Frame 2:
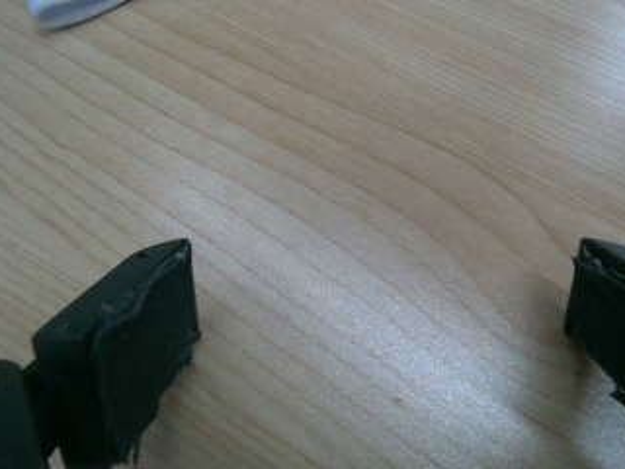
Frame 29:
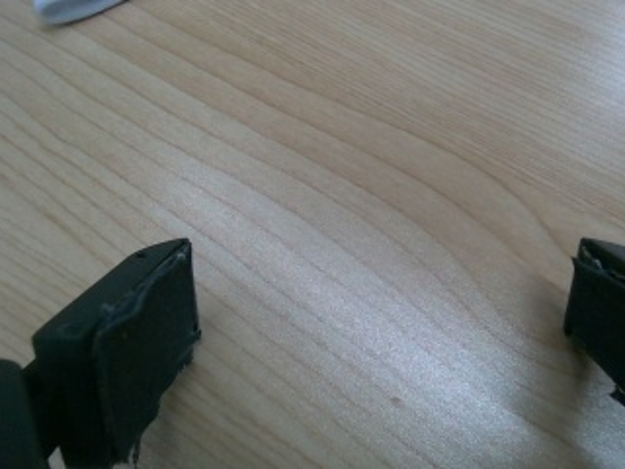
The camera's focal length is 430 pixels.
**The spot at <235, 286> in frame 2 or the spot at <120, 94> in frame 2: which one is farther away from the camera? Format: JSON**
{"answer": "spot at <120, 94> in frame 2"}

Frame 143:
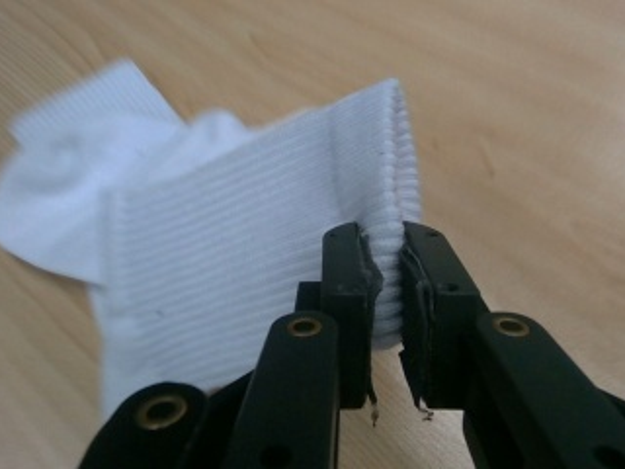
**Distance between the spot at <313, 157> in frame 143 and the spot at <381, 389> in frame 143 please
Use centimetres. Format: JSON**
{"answer_cm": 8.9}

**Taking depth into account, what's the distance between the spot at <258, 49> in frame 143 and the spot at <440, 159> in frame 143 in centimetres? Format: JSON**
{"answer_cm": 12.0}

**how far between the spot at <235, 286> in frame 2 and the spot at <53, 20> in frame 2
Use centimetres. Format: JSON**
{"answer_cm": 12.4}

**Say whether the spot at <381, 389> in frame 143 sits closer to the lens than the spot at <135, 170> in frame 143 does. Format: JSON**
{"answer": true}

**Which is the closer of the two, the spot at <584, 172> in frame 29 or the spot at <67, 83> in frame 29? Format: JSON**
{"answer": "spot at <584, 172> in frame 29"}

